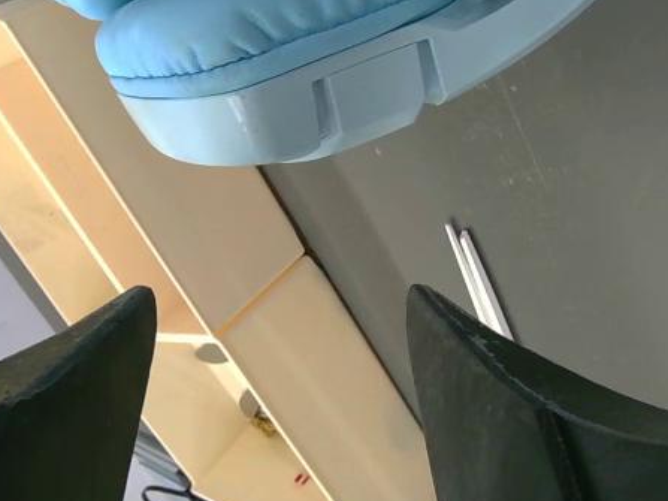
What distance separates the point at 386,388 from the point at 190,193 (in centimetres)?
15.5

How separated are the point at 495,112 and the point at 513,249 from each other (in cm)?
5.7

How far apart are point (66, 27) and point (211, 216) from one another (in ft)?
0.337

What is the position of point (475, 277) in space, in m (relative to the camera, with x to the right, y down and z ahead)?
(0.058, 0.011, 0.246)

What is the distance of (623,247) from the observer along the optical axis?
0.201 meters

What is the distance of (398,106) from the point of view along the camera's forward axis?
13.8cm

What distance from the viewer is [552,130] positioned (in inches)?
7.50

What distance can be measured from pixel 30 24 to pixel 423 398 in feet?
0.696

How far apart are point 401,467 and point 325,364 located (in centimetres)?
7.8

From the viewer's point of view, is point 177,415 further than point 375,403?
Yes

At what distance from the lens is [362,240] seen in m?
0.282

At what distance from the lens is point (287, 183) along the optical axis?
291mm

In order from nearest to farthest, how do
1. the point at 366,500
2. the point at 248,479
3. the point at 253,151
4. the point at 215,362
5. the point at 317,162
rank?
the point at 253,151, the point at 317,162, the point at 366,500, the point at 248,479, the point at 215,362

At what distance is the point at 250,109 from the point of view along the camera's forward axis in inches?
5.08

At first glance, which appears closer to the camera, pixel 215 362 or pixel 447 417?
pixel 447 417

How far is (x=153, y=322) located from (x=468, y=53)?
98 mm

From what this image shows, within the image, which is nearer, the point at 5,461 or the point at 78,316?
the point at 5,461

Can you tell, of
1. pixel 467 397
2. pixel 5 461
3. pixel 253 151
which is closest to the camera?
pixel 5 461

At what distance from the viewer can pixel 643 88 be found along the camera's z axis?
16.6 centimetres

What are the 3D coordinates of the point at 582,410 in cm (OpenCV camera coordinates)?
(3.1, 2.0, 7.7)

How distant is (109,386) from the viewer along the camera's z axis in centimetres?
10.8

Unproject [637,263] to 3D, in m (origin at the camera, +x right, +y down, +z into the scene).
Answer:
(0.101, 0.004, 0.201)

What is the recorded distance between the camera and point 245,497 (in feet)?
1.431
